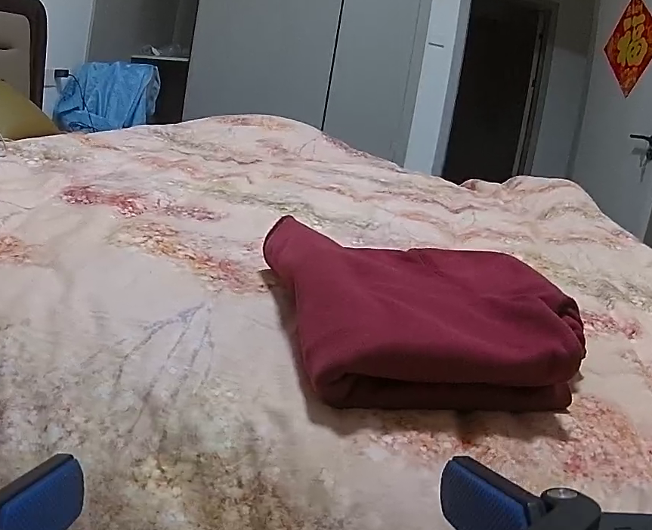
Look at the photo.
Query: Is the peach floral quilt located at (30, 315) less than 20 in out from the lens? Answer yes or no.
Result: Yes.
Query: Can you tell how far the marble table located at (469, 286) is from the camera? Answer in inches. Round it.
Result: Not in the image.
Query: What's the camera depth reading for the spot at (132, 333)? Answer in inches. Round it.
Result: About 15 in.
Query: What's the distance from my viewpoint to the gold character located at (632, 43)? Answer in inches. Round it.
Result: About 96 in.
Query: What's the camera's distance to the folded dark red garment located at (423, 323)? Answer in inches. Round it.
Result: About 15 in.
